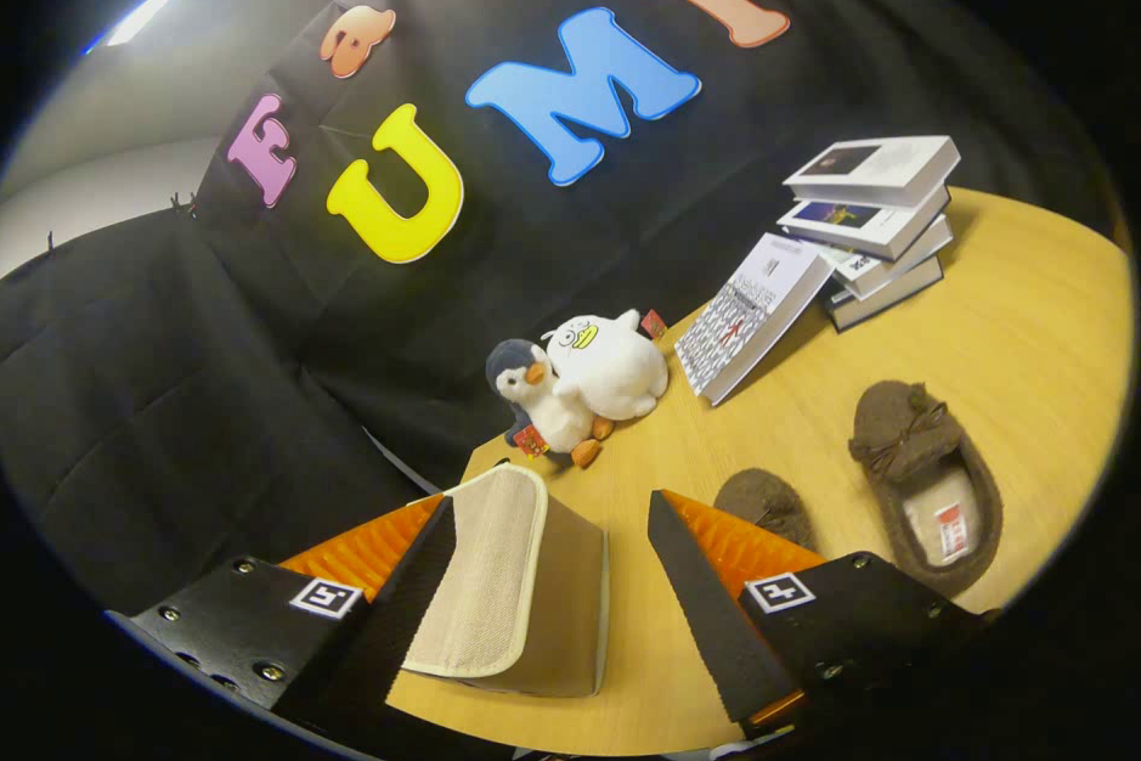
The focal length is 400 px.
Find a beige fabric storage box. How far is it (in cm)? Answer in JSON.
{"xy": [544, 597], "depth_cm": 27.3}
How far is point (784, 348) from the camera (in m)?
0.462
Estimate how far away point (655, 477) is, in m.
0.455
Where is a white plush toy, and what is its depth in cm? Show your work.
Pixel: (609, 362)
Edge pixels: (559, 379), (660, 353)
Span in the image = √((660 − 559)² + (379 − 353)²) = 104 px
True span ≈ 15.9 cm
Distance = focal length × true span ÷ span in the image = 400 × 15.9 ÷ 104 = 61.2 cm
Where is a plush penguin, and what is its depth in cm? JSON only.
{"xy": [523, 378], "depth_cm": 57.8}
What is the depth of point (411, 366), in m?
0.923
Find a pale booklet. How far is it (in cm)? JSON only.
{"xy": [777, 281], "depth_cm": 45.4}
